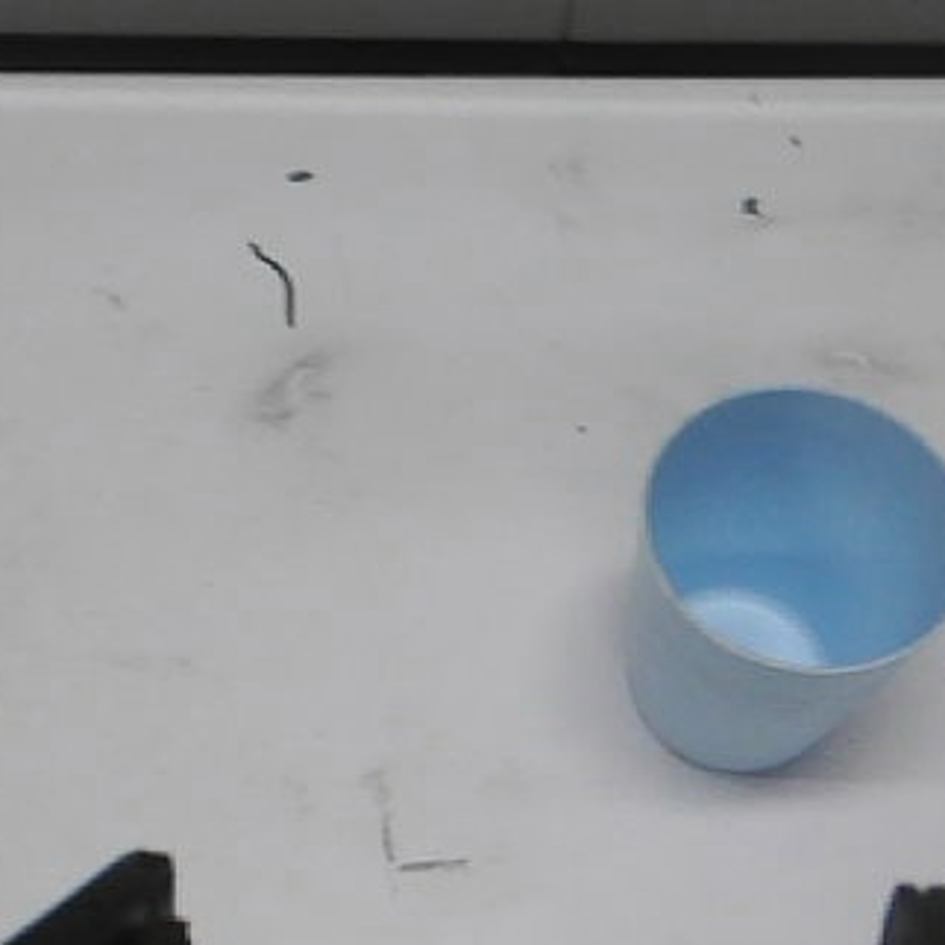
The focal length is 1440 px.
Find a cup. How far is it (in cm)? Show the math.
Position in the image: (805, 544)
Edge pixels: (635, 701), (906, 429)
Span in pixels = sqrt((906 - 635)^2 + (701 - 429)^2) = 384 px
Actual span ≈ 9.7 cm
Distance from the camera = focal length * actual span / span in pixels = 1440 * 9.7 / 384 = 36.4 cm
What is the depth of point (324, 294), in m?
0.443
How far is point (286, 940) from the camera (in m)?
0.349
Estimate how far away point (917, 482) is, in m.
0.345
